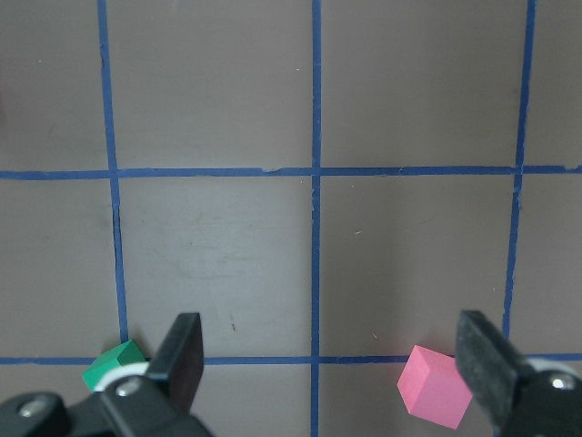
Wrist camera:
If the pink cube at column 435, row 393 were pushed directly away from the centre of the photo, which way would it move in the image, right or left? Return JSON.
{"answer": "right"}
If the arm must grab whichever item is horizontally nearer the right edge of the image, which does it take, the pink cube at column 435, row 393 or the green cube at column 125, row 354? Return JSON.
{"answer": "the pink cube"}
